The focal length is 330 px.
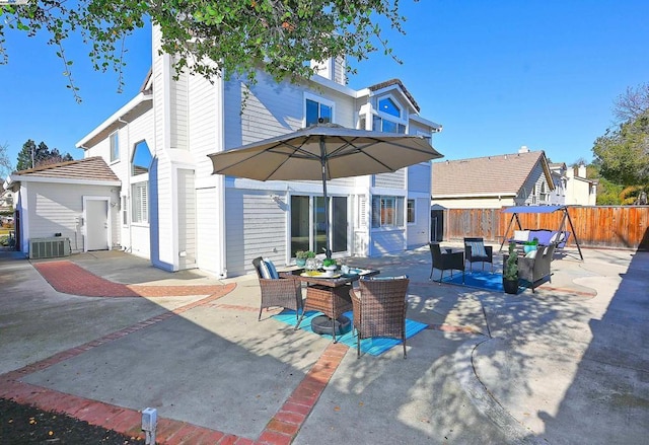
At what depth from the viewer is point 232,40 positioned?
15.7ft

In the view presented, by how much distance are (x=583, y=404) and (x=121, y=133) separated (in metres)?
16.6

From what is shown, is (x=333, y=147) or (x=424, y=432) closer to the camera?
(x=424, y=432)

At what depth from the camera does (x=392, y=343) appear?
448 centimetres

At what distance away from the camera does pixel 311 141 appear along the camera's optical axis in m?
4.76

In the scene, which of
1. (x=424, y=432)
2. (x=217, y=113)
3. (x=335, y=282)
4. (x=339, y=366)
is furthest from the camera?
(x=217, y=113)

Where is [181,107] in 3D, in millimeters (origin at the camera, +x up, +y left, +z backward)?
(3373, 4224, -9719)

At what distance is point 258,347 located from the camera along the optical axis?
4.30 metres

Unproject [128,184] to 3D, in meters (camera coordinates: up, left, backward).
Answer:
(1.50, 7.87, -13.23)

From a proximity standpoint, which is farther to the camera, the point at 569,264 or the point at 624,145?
the point at 624,145

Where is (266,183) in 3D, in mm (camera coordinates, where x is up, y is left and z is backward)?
(1100, 1664, -9422)

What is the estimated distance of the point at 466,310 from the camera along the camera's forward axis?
593 centimetres

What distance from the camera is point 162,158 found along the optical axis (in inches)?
380

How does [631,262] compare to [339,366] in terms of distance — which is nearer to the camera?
[339,366]

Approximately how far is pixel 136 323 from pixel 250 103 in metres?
6.33

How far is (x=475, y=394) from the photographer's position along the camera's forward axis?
3.21 metres

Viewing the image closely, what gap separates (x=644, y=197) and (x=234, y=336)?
1287 inches

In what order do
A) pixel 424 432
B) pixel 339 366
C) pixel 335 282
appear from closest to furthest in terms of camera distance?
pixel 424 432 → pixel 339 366 → pixel 335 282

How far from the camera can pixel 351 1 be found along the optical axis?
4.78 meters

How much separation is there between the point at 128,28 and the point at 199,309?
179 inches

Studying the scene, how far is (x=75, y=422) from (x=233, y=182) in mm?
6546

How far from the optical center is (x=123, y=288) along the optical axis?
7.54m

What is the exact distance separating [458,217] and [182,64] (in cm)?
1793
